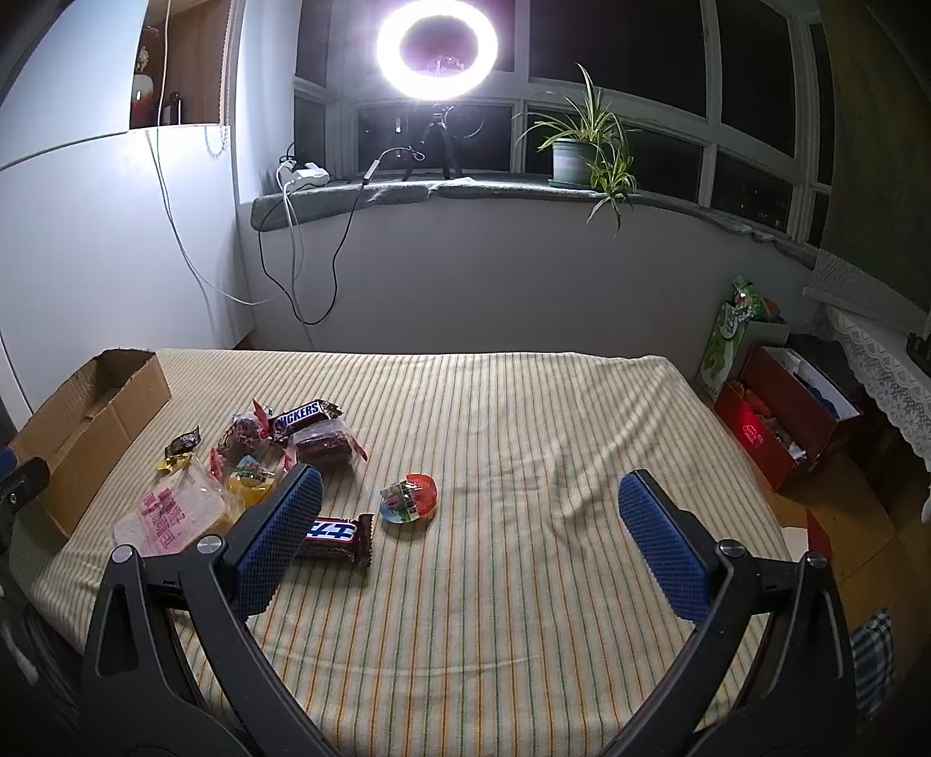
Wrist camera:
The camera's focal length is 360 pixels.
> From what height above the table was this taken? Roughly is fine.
around 0.23 m
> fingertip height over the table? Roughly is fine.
around 0.13 m
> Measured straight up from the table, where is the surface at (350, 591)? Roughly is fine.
around 0.00 m
